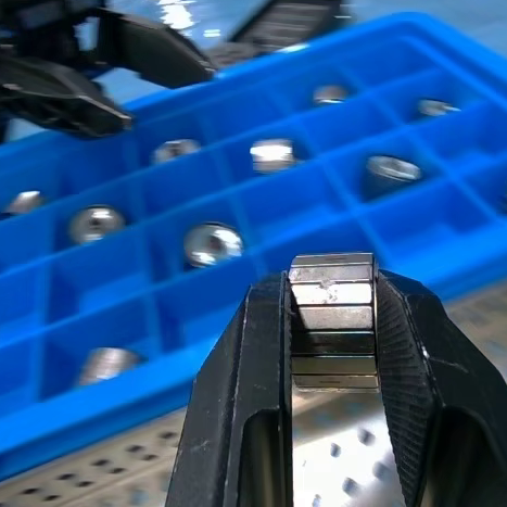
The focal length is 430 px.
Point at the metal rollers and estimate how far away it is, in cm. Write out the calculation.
Pixel: (332, 311)
Edge pixels: (332, 254), (333, 389)
Span in pixels = √((333 − 332)² + (389 − 254)²) = 135 px
True span ≈ 3.1 cm
Depth = focal length × true span / span in pixels = 430 × 3.1 / 135 = 9.9 cm
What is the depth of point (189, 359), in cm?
14.8
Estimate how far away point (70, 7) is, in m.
0.18
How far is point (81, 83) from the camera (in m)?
0.16
